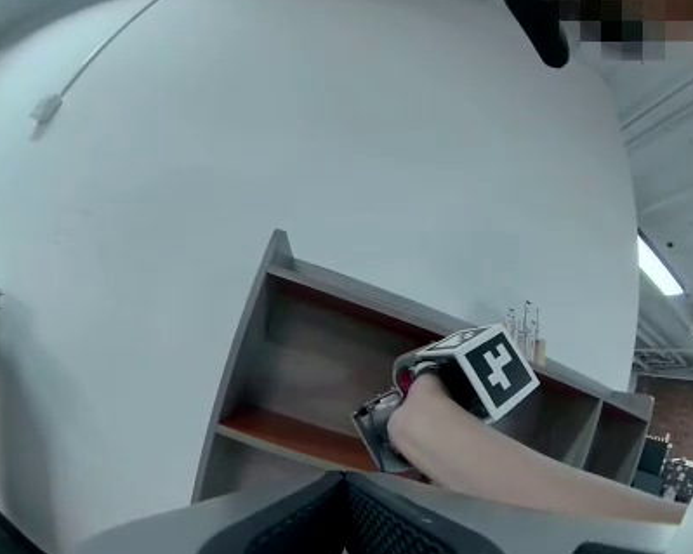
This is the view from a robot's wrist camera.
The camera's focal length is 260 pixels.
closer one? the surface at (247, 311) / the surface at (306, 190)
The surface at (247, 311)
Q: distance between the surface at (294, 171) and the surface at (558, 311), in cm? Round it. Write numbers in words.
Sixty-six centimetres
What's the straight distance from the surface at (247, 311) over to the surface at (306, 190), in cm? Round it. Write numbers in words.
Thirty centimetres
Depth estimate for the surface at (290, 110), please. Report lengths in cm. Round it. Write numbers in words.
Fifty-seven centimetres
